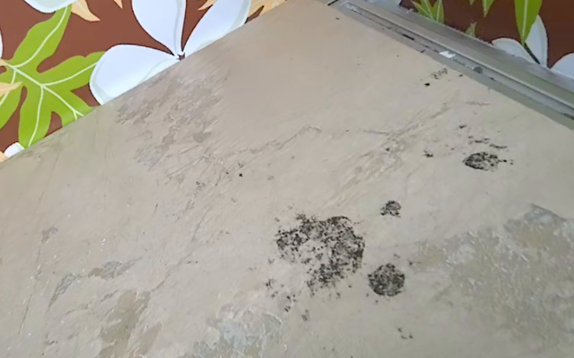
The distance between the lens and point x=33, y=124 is 21.4 in.
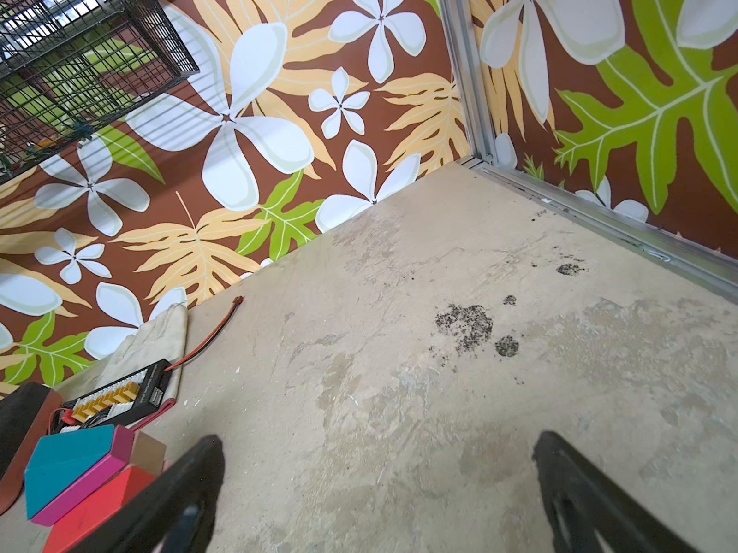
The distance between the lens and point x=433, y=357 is 10.9 in.
